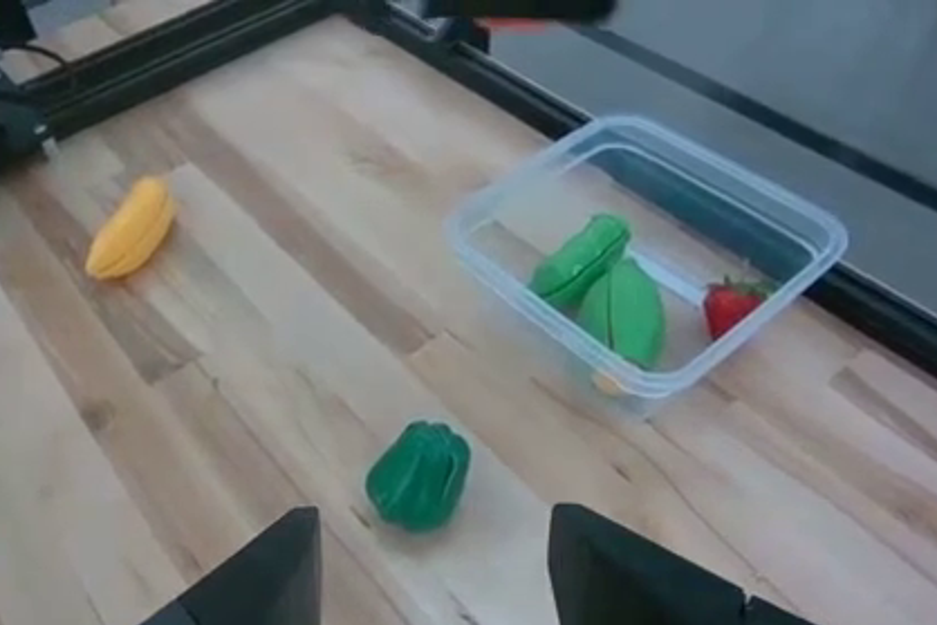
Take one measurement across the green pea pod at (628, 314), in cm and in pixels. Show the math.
Actual size: about 5.2 cm
Edges: (597, 283), (662, 348)
Apparent size = sqrt((662 - 597)^2 + (348 - 283)^2) = 92 px
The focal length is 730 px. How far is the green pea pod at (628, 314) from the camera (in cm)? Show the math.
Distance = focal length * actual size / apparent size = 730 * 5.2 / 92 = 41.3 cm
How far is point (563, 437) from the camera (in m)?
0.412
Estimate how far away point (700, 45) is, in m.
2.134
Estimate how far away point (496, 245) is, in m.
0.502
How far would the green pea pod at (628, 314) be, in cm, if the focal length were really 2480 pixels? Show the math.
Distance = focal length * actual size / apparent size = 2480 * 5.2 / 92 = 140.2 cm
